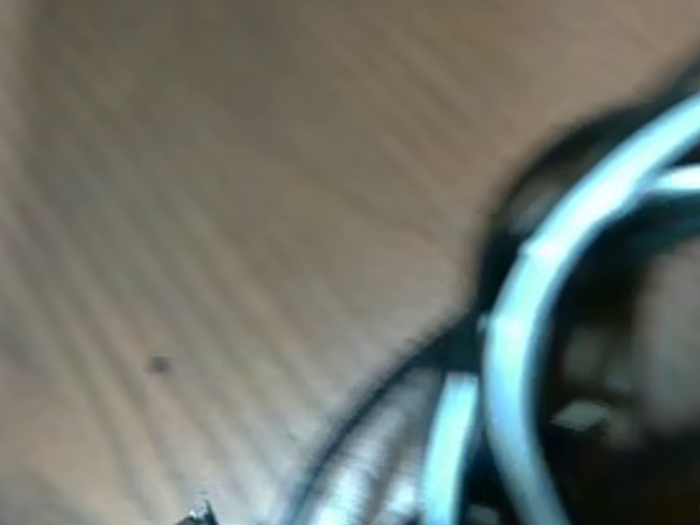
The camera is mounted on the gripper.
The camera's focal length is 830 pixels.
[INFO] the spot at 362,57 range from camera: 16.1 cm
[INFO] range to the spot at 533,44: 14.5 cm
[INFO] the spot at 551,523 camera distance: 11.0 cm
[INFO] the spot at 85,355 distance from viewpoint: 18.0 cm
